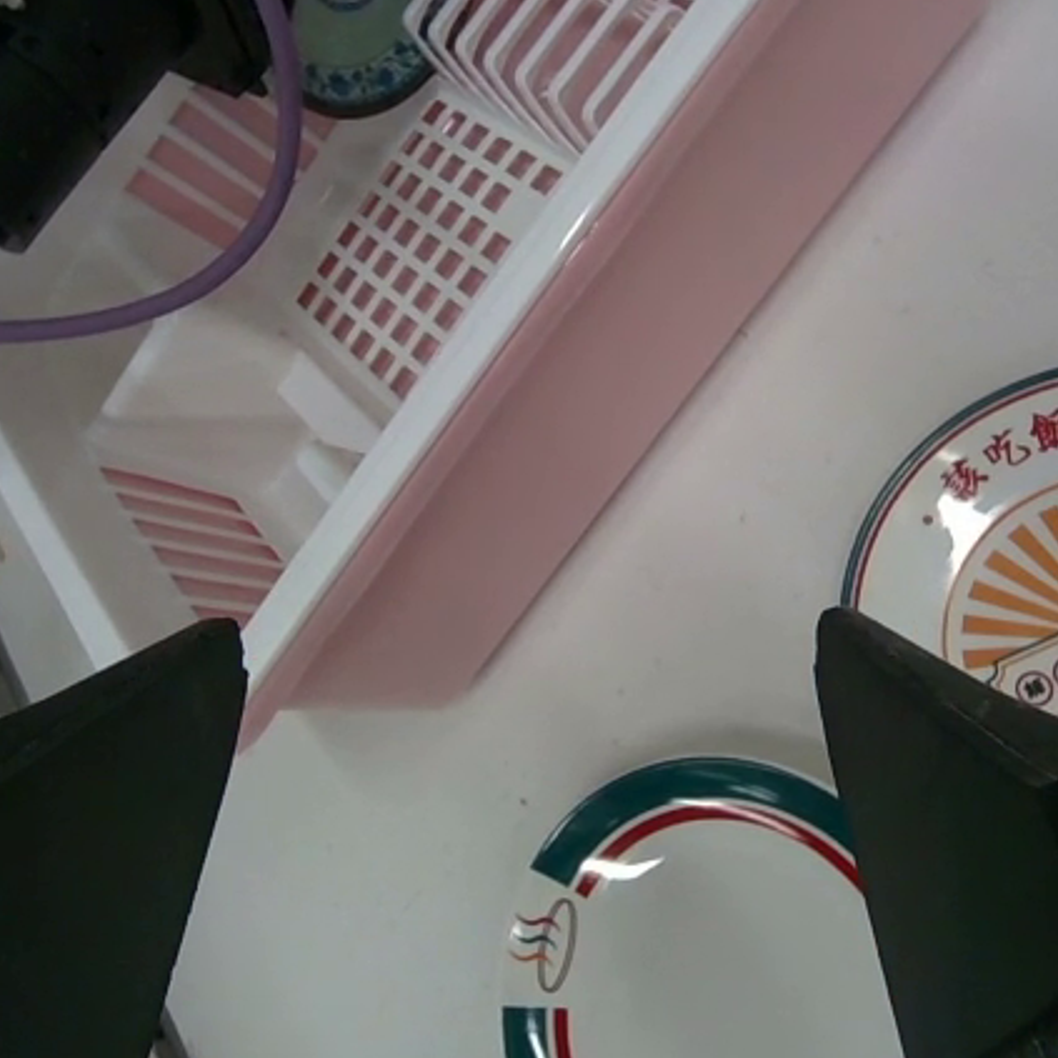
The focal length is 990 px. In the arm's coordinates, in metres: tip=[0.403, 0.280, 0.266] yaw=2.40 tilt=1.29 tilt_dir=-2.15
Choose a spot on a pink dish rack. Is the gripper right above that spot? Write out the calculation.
Pink dish rack: pixel (361, 486)
Going straight down, the gripper lands at: (879, 781)
Error right in the image ≈ -0.112 m
Error up in the image ≈ 0.079 m
Image right, in the arm's axes = (cos(yaw), sin(yaw)) = (cos(2.40), sin(2.40)) = (-0.737, 0.675)
Image up, in the arm's axes = (-sin(yaw), cos(yaw)) = (-0.675, -0.737)
Move = error right × image right + error up × image up = -0.112 × (-0.737, 0.675) + 0.079 × (-0.675, -0.737) = (0.029, -0.134) m
Target = tip + move = (0.403, 0.280) + (0.029, -0.134) = (0.432, 0.146) m
Length of the move = √(0.029² + (-0.134)²) = 0.137 m
Lined up (within 0.02 m)? 0.137 ≥ 0.02, so no
